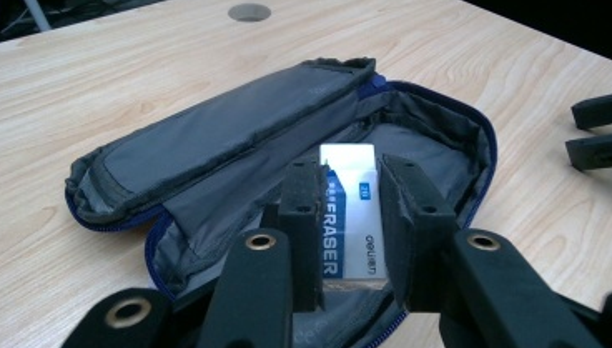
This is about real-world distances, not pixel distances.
How far apart, point to point, are point (x=528, y=167) and point (x=426, y=59)? Roughly is fine. Answer: From point (x=528, y=167) to point (x=426, y=59) it is 16 centimetres.
What's the distance from my viewpoint to point (x=426, y=59)? Roughly is fine. Answer: The depth of point (x=426, y=59) is 37 centimetres.
Could you estimate how far point (x=528, y=167) is from the camera? Roughly is fine. Answer: In camera coordinates, point (x=528, y=167) has a depth of 27 centimetres.
Next: point (x=389, y=145) or point (x=539, y=70), which is closer to the camera? Answer: In the depth comparison of point (x=389, y=145) and point (x=539, y=70), the closer one is point (x=389, y=145).
In this photo, does point (x=24, y=202) lie less than 10 centimetres from the point the shot was taken from? Answer: No.
From this vantage point, how far off is point (x=542, y=220)? Roughly is fine. Answer: Point (x=542, y=220) lies at roughly 24 centimetres from the camera.
